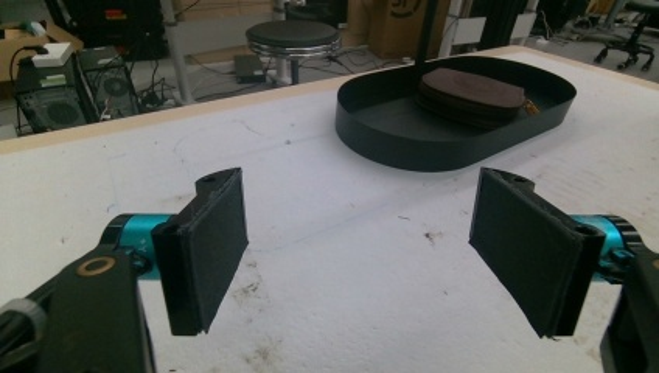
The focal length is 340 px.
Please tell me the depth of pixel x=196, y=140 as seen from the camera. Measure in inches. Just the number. 12
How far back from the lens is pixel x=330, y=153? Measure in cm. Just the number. 30
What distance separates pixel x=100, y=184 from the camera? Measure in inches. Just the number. 10
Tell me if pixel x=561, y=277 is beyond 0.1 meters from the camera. no
